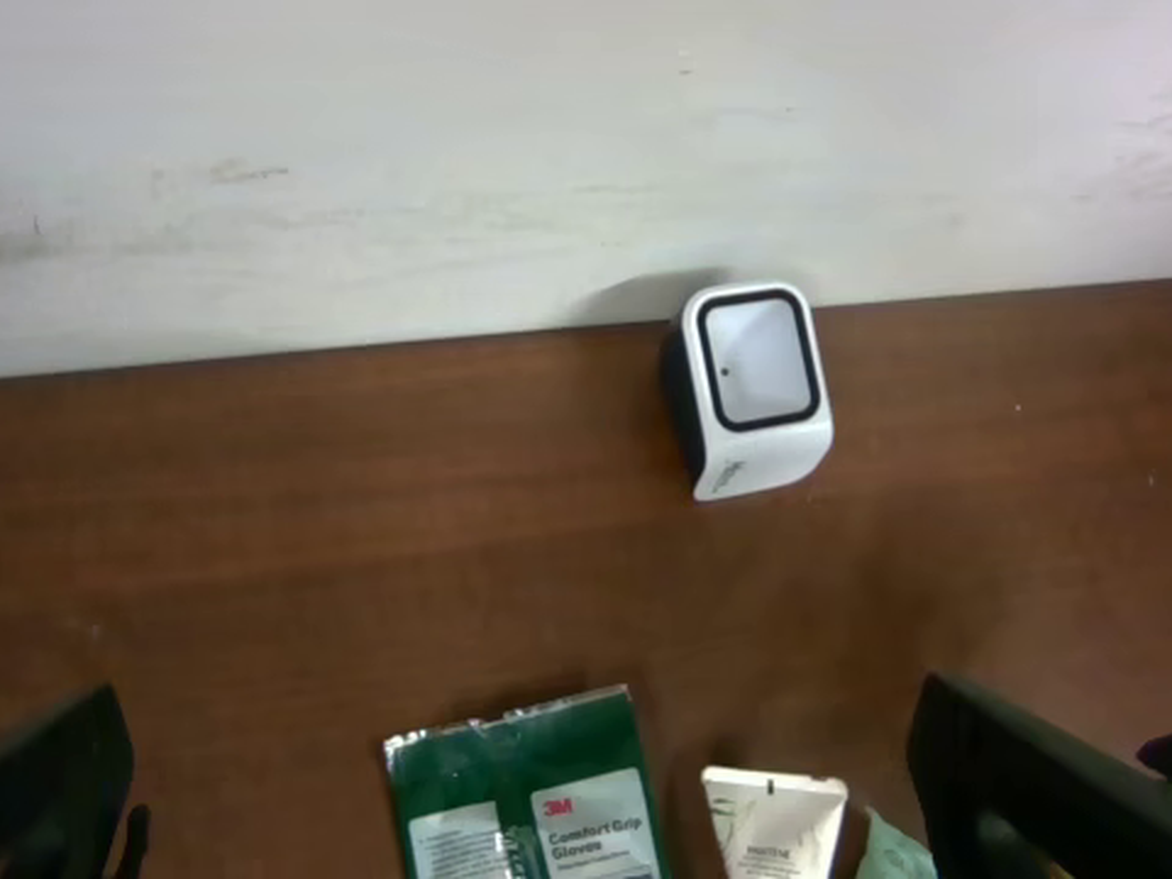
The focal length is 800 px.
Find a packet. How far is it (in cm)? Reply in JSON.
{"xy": [775, 809], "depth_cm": 42.8}
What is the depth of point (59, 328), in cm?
48.1
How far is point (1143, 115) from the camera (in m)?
0.461
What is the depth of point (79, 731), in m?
0.085
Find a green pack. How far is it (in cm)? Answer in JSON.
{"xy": [518, 789], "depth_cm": 43.7}
